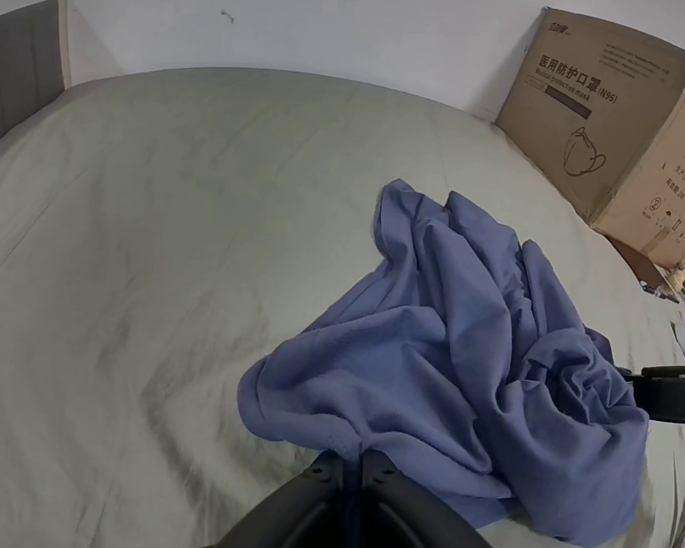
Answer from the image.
> the point at [191, 201] further than 15 cm from cam
Yep.
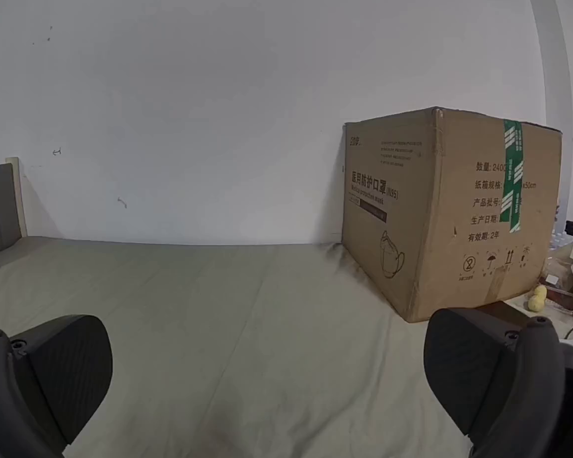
> the point at [167, 65] further than 160 cm from cam
Nope.
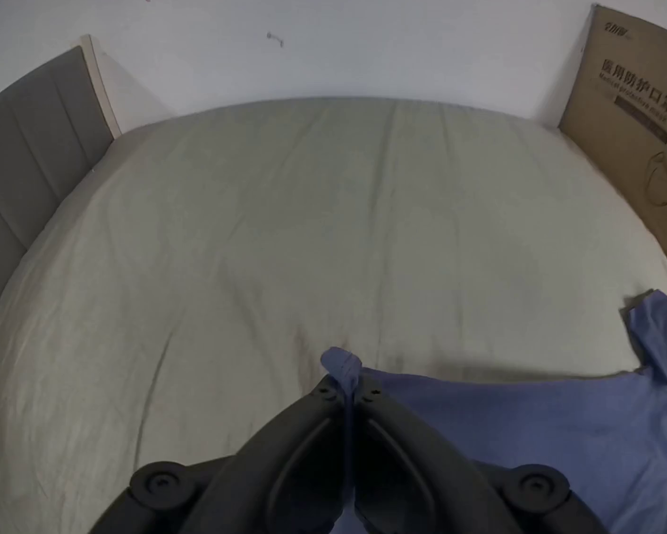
> the point at [281, 36] further than 100 cm from cam
Nope.
